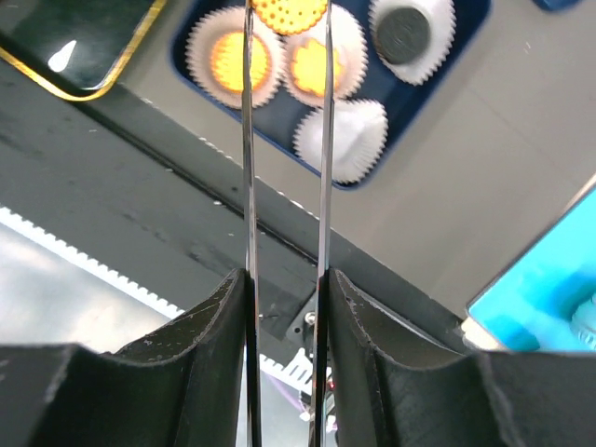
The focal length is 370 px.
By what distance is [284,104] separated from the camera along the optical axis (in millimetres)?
328

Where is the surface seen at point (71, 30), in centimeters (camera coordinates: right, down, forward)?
(-18.9, -16.4, 30.1)

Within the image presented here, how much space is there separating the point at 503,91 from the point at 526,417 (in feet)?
1.247

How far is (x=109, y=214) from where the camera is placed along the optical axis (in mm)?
340

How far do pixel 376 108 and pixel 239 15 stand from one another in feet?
0.439

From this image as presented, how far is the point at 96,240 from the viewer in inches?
13.59

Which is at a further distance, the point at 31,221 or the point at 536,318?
the point at 536,318

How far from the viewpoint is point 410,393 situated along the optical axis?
0.048 m

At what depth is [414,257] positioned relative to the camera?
375 mm

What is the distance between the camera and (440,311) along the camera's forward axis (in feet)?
1.319

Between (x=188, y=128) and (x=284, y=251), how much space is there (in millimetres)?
147

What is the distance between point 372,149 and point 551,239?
0.729ft

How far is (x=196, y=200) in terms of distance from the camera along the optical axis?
346mm

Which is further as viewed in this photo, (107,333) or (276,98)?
(107,333)

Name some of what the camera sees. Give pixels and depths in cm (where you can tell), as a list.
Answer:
- orange round dotted biscuit (289, 11)
- empty cup (342, 140): 33.9 cm

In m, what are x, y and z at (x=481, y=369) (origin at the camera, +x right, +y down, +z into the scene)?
(0.018, 0.014, 0.036)

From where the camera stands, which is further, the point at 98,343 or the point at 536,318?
the point at 536,318

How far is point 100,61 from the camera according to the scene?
309 mm
